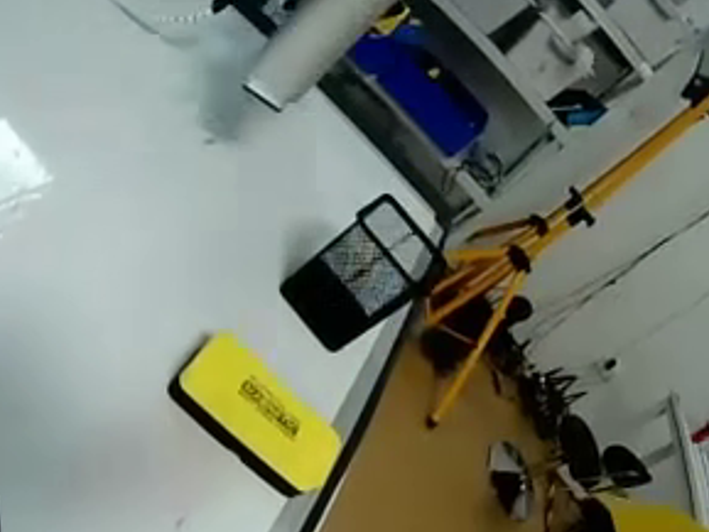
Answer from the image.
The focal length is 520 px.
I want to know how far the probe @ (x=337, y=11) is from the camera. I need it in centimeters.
31.9 cm.
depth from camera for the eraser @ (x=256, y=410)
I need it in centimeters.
30.1 cm.
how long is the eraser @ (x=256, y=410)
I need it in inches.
4.4 in.
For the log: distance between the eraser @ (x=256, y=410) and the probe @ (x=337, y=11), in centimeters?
26.8 cm.
